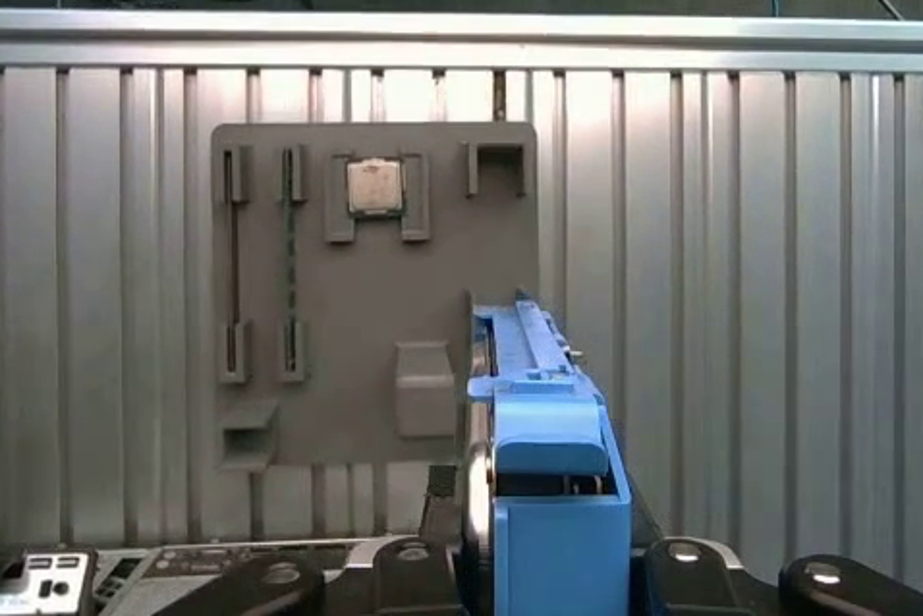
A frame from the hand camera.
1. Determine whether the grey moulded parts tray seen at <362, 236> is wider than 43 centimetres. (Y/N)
N
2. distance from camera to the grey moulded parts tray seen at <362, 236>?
approx. 48.6 centimetres
